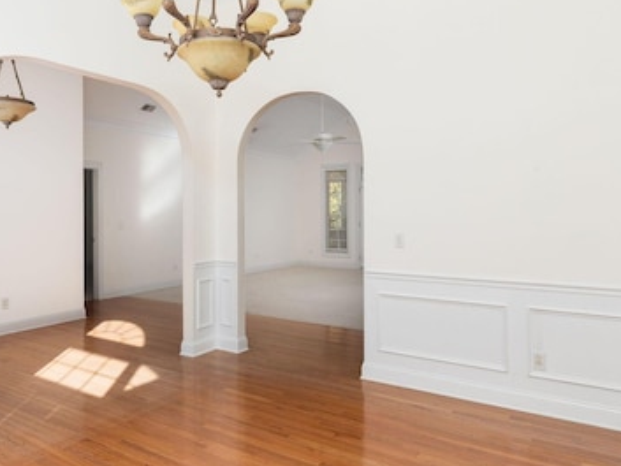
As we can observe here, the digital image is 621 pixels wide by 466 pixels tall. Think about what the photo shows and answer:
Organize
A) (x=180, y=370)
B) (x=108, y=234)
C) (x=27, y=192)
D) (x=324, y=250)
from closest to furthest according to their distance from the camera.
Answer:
(x=180, y=370)
(x=27, y=192)
(x=108, y=234)
(x=324, y=250)

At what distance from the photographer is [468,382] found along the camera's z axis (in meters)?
4.26

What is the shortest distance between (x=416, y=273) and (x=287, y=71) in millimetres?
2089

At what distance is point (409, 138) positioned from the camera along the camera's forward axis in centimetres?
433

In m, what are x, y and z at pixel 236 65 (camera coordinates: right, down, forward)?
(-0.31, -0.68, 2.12)

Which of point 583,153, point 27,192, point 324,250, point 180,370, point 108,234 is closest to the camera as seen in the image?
point 583,153

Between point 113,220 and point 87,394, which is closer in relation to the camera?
point 87,394

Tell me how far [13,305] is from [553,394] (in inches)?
216

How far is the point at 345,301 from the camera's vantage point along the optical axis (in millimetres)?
8322

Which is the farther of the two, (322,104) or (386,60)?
(322,104)

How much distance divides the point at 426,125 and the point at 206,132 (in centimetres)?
210

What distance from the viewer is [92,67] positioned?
12.7 ft

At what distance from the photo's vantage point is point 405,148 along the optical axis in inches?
172

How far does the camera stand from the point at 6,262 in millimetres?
5814

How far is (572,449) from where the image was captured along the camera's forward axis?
11.5 ft

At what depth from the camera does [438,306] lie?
4340 millimetres

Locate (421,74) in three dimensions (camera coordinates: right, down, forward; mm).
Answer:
(828, -1230, 4254)

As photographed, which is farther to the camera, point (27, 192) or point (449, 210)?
point (27, 192)

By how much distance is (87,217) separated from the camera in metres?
8.23

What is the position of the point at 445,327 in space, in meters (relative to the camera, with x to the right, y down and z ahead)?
(1.00, 0.72, 4.32)

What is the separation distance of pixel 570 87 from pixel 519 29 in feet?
1.76

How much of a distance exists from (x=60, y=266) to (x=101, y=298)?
1.95 m

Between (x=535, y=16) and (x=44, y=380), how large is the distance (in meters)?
4.66
